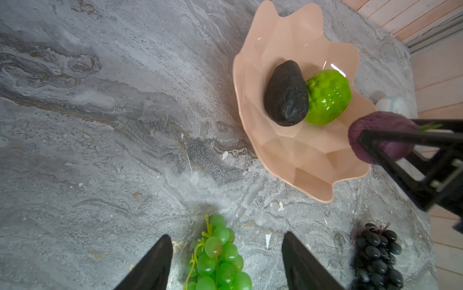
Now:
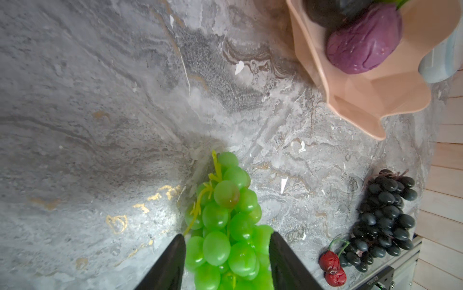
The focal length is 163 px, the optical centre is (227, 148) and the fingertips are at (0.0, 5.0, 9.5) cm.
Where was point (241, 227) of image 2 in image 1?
[224, 274]
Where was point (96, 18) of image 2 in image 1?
[142, 141]
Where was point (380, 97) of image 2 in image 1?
[333, 165]
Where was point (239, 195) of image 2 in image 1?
[222, 247]
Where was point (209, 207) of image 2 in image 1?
[202, 257]
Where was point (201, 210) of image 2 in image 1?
[196, 260]
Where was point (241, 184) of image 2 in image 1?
[224, 239]
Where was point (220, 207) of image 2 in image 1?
[209, 257]
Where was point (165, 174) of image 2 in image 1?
[172, 232]
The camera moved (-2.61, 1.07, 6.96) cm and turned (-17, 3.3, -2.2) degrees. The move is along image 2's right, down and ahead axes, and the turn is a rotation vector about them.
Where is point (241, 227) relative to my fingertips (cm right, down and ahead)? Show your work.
Same point in image 1: (224, 274)
Lens distortion: small
Without the rotation = (224, 274) rotated by (17, -3.3, 2.2) degrees = (212, 210)
Parallax in x = 212 − 241 = -29 px
Pixels from centre = 212 − 227 = -15 px
Depth = (focal length × move right − pixels from centre × move ahead) / parallax = (163 × (-2.61) − (-15) × 6.96) / (-29) = (-425.43 − (-104.4)) / (-29) = -321.03 / (-29) = 11.1 cm
Right of the camera ≈ 0.9 cm
Down from the camera ≈ 5.1 cm
From the fingertips = (right, down, depth) − fingertips = (0.9, 5.1, 11.1) − (0.0, 5.0, 9.5) = (0.9, 0.1, 1.6) cm
Would closing now pinch that exact spot? maybe
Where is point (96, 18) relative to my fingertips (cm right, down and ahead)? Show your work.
Same point in image 1: (142, 141)
Lens distortion: small, but non-square pixels can throw off triangulation
Depth ≈ 9.9 cm
Right of the camera ≈ -8.0 cm
Down from the camera ≈ -7.4 cm
From the fingertips = (right, down, depth) − fingertips = (-8.0, -7.4, 9.9) − (0.0, 5.0, 9.5) = (-8.0, -12.4, 0.4) cm
Would closing now pinch that exact spot? no
